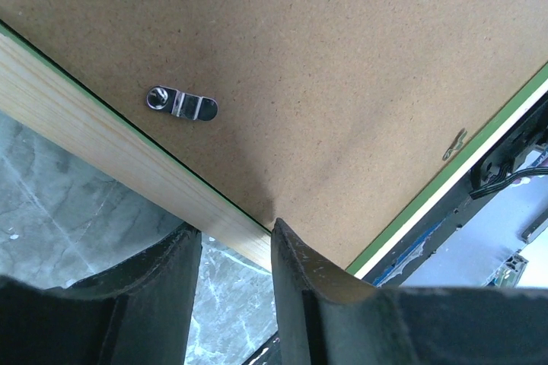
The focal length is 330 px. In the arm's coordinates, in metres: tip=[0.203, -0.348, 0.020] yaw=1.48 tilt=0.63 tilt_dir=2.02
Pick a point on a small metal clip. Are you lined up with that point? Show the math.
Small metal clip: pixel (186, 106)
Where the gripper would land if lowered straight down: (235, 223)
Gap right in the image ≈ -0.018 m
Gap up in the image ≈ 0.059 m
Image right, in the arm's axes = (cos(yaw), sin(yaw)) = (cos(1.48), sin(1.48)) = (0.091, 0.996)
Image up, in the arm's axes = (-sin(yaw), cos(yaw)) = (-0.996, 0.091)
Move = gap right * image right + gap up * image up = -0.018 * (0.091, 0.996) + 0.059 * (-0.996, 0.091) = (-0.060, -0.013) m
Goal = tip + move = (0.203, -0.348) + (-0.060, -0.013) = (0.143, -0.361) m
Length of the move = sqrt((-0.060)^2 + (-0.013)^2) = 0.061 m
Lined up (within 0.02 m)? 0.061 >= 0.02, so no
